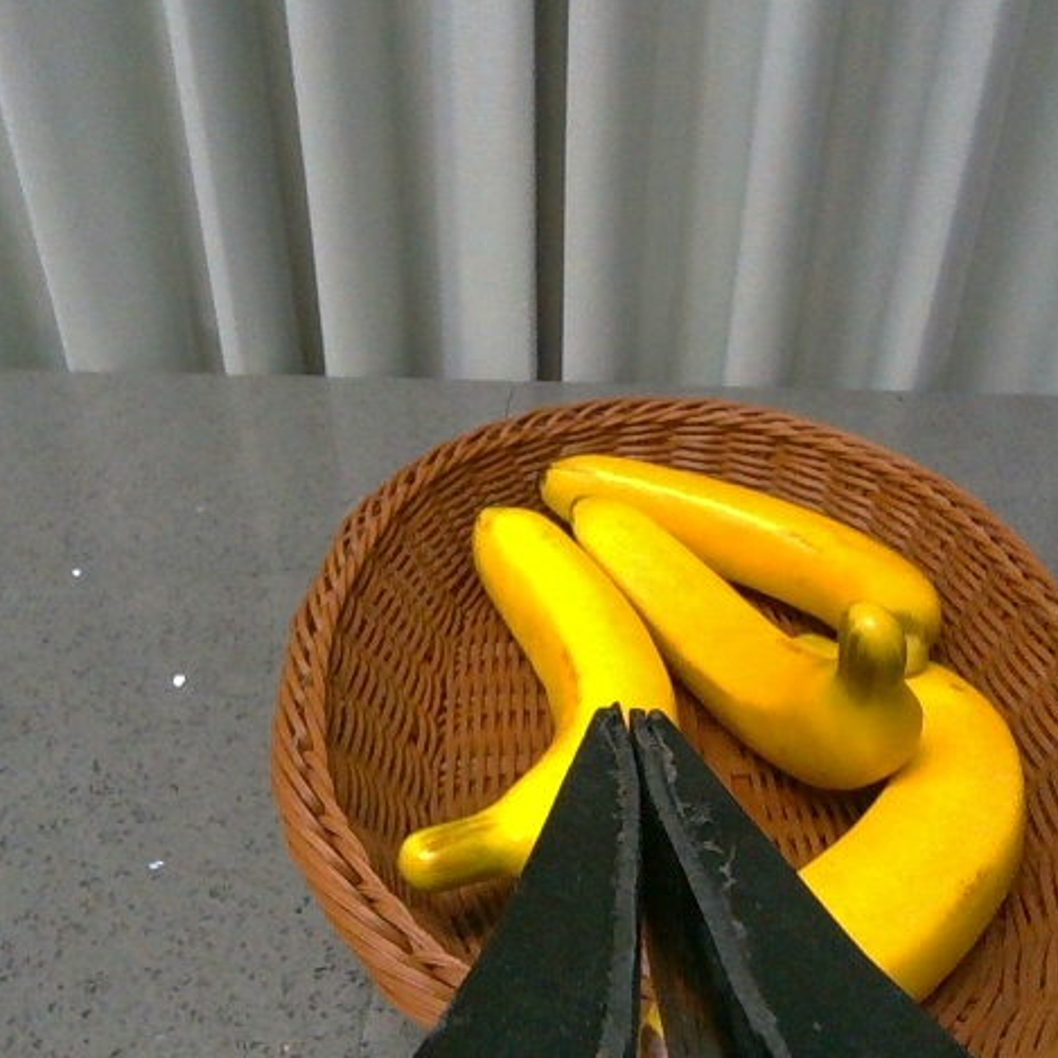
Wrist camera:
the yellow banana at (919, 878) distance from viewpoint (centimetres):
23
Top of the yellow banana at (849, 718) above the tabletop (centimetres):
10
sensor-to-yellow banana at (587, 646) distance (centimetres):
31
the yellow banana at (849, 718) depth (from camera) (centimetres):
25
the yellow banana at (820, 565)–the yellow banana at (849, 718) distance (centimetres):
12
